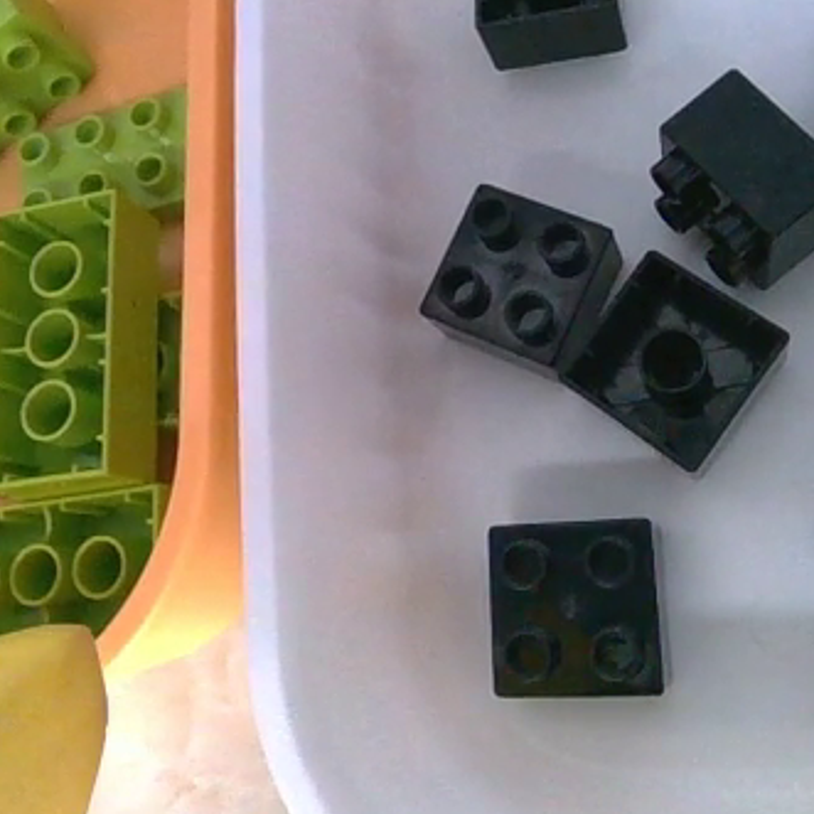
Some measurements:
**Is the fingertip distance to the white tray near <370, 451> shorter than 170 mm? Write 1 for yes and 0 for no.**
1

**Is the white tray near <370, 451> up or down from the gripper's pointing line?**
down

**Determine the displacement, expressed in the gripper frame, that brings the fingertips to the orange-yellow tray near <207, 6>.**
49 mm left, 45 mm up and 122 mm forward

